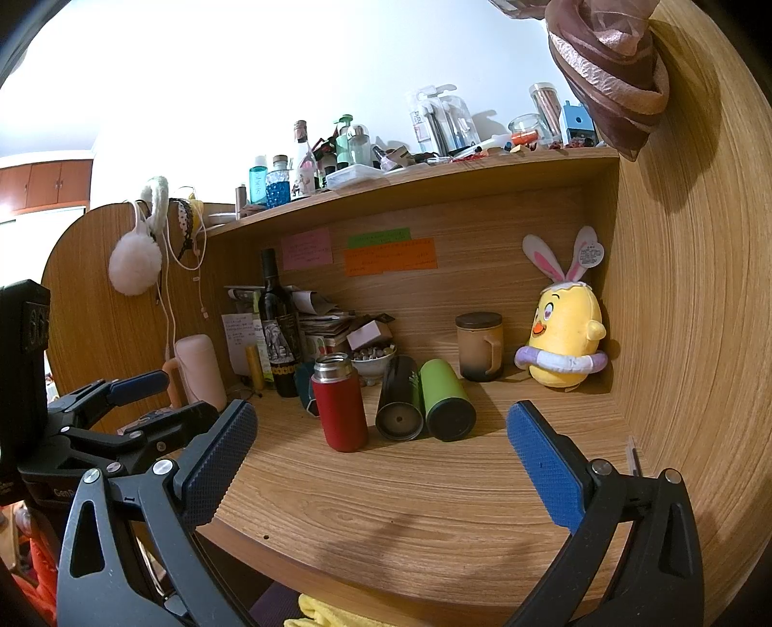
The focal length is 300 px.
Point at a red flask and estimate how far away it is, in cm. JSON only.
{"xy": [336, 379], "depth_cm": 35.2}
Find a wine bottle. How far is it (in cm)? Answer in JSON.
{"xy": [277, 312], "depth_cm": 53.3}
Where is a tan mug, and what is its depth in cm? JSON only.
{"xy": [481, 329], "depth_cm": 49.2}
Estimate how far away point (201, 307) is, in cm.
56.0
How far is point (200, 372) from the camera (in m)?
0.469
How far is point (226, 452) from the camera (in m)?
0.081
